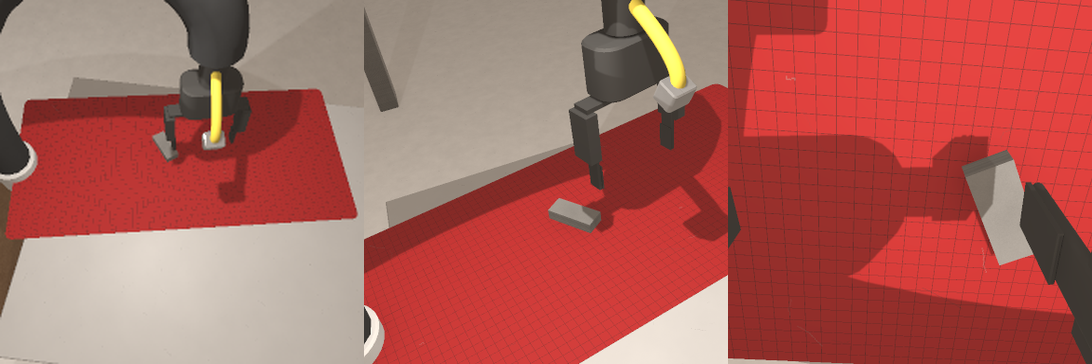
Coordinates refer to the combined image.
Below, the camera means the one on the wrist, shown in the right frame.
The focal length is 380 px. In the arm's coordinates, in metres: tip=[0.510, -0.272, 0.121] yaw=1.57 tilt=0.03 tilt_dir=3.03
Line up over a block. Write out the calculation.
Block: at (999, 204)
Going straight down, the gripper lands at: (887, 136)
Offset right in the image ≈ 0.060 m
Offset up in the image ≈ -0.034 m
Image right, in the arm's axes = (cos(yaw), sin(yaw)) = (cos(1.57), sin(1.57)) = (0.001, 1.000)
Image up, in the arm's axes = (-sin(yaw), cos(yaw)) = (-1.000, 0.001)
Move = offset right × image right + offset up × image up = 0.060 × (0.001, 1.000) + (-0.034) × (-1.000, 0.001) = (0.034, 0.060) m
Goal = tip + move = (0.510, -0.272) + (0.034, 0.060) = (0.544, -0.212) m
Length of the move = √(0.034² + 0.060²) = 0.069 m
Lined up before the move (within 0.02 m)? 0.069 ≥ 0.02, so no
